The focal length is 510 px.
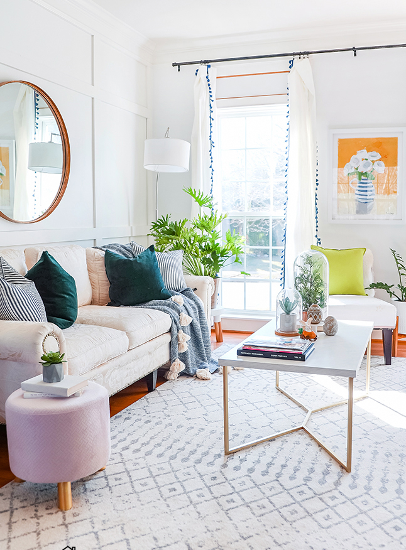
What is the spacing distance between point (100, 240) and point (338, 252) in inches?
81.5

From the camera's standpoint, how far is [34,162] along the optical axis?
363 cm

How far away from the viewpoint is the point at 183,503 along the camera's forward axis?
6.70 feet

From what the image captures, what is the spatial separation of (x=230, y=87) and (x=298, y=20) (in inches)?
34.8

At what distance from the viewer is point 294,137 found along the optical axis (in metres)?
4.75

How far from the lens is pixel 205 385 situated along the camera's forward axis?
350 centimetres

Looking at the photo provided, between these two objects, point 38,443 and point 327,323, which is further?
point 327,323

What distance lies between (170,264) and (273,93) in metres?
2.09

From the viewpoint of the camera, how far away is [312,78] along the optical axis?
472cm

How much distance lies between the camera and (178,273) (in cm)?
406

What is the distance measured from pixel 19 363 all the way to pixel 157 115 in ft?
11.9

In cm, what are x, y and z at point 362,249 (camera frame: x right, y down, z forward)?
(140, -22, 448)

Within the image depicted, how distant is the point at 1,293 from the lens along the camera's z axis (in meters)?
2.58

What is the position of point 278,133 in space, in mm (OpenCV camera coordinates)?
(740, -1384, 5012)

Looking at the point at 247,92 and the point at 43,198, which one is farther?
the point at 247,92

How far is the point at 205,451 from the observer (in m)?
2.49

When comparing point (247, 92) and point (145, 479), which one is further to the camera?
point (247, 92)

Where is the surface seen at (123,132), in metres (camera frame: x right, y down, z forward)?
(-0.74, -1.33, 4.83)

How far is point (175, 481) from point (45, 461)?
1.87 ft

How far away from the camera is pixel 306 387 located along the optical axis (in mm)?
3426

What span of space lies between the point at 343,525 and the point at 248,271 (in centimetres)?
350

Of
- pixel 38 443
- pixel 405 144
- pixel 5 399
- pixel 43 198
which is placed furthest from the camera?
pixel 405 144

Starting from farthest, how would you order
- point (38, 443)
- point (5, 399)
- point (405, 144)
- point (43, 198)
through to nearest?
point (405, 144) > point (43, 198) > point (5, 399) > point (38, 443)
